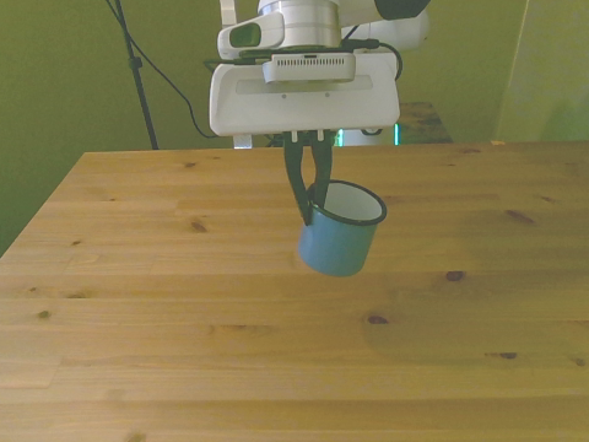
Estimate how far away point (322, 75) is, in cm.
50.6
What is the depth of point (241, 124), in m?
0.495
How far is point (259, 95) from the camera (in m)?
0.496
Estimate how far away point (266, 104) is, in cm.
49.7
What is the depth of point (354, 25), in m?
0.579
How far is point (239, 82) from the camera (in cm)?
49.6
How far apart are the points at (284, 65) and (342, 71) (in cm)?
6.2
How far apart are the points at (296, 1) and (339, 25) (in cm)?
5.4
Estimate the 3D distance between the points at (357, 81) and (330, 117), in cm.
4.8
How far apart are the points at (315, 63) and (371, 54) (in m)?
0.063
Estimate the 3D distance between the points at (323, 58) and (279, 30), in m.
0.055
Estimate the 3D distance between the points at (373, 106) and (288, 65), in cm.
9.8
